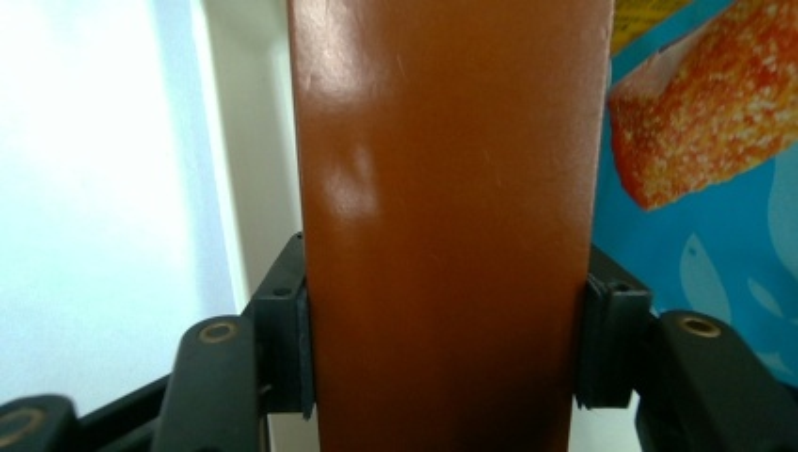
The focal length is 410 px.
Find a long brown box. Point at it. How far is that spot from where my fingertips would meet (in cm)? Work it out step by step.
Where the fingertips would meet: pixel (430, 250), depth ≈ 11.2 cm
Long brown box: pixel (443, 189), depth ≈ 6.9 cm
Forward = object depth - fingertip depth = 6.9 - 11.2 = -4.3 cm
Right of the fingertips ≈ -0.1 cm
Down from the fingertips ≈ -1.3 cm
Total distance = √(forward² + right² + down²) = √((-4.3)² + (-0.1)² + (-1.3)²) = 4.5 cm
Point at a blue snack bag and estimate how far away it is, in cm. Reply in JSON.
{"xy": [725, 217], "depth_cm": 10.6}
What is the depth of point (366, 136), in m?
0.068
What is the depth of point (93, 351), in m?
0.133
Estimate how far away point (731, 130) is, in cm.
10.3
